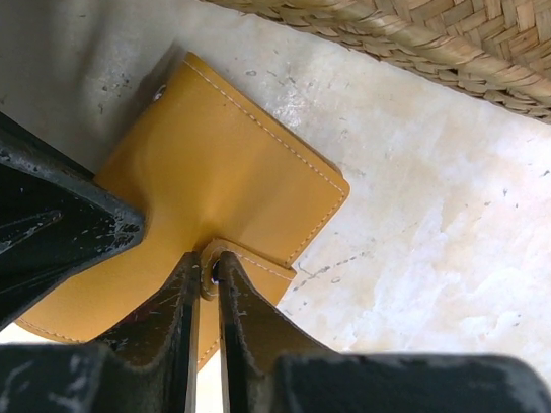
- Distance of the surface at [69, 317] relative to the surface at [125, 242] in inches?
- 1.6in.
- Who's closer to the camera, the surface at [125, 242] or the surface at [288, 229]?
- The surface at [125, 242].
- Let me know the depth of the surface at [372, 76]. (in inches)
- 6.2in.
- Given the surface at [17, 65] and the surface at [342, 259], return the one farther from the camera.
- The surface at [342, 259].
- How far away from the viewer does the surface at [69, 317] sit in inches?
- 5.7in.
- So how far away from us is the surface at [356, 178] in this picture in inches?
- 6.8in.
